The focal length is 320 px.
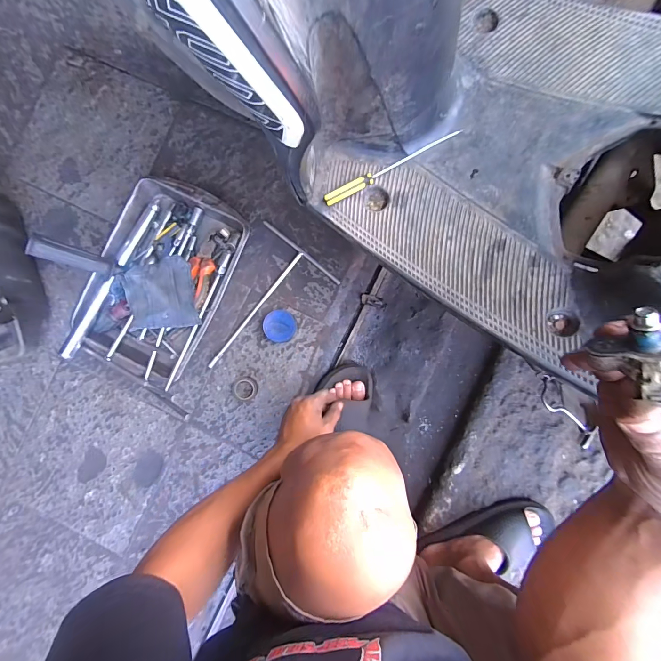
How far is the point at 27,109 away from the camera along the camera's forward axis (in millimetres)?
683

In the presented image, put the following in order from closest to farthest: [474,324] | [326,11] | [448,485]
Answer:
[326,11] → [474,324] → [448,485]

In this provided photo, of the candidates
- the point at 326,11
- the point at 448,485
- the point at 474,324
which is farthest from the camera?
the point at 448,485

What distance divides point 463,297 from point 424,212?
0.119 metres

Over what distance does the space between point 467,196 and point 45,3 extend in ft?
3.198

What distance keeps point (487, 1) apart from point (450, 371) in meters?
0.577

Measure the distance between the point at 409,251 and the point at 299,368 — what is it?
1.084 ft

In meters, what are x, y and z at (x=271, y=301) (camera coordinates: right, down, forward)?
(-0.117, -0.058, 0.648)

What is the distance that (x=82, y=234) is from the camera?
673mm

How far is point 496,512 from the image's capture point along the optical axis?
2.065 feet

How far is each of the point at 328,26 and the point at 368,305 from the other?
0.459 m

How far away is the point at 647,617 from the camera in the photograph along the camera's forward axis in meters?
0.242

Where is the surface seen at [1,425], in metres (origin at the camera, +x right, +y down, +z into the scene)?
(-0.679, 0.197, 0.669)

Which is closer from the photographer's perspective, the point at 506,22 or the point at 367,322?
the point at 506,22

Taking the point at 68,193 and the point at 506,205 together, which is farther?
the point at 68,193

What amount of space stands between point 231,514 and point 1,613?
0.698m

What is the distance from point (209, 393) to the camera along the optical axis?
65.0 centimetres

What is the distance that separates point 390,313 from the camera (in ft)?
2.189

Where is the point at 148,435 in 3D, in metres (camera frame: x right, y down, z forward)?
(-0.365, 0.211, 0.651)

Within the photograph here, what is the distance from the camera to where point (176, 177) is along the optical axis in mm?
661

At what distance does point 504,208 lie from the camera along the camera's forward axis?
394 millimetres

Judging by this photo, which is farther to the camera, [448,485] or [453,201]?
[448,485]

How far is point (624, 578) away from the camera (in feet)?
0.800
